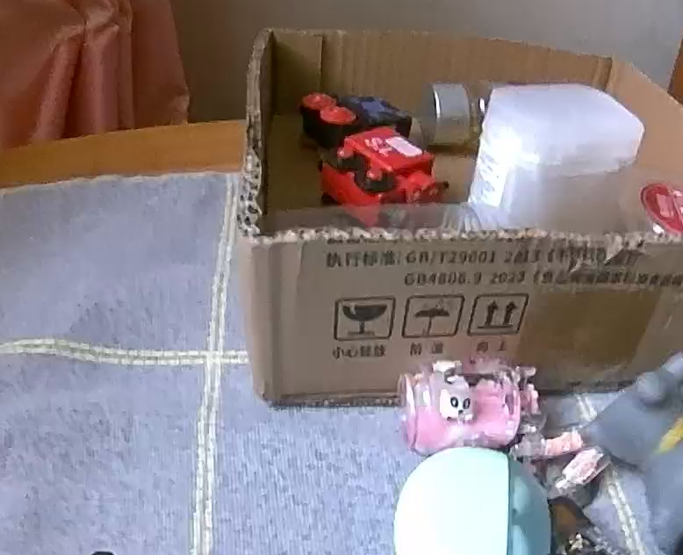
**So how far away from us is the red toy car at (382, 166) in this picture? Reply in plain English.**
It's 303 millimetres away.

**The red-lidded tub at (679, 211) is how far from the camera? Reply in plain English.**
283 millimetres or so.

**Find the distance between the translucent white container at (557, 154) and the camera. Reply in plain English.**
It's roughly 240 millimetres from the lens.

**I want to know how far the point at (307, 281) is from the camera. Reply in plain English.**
It's 210 millimetres away.

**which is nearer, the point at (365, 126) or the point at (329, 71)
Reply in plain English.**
The point at (365, 126) is in front.

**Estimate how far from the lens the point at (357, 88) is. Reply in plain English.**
Looks like 424 millimetres.

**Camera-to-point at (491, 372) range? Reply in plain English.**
233 millimetres, roughly.

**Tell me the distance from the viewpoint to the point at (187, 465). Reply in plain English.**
Depth: 222 millimetres.

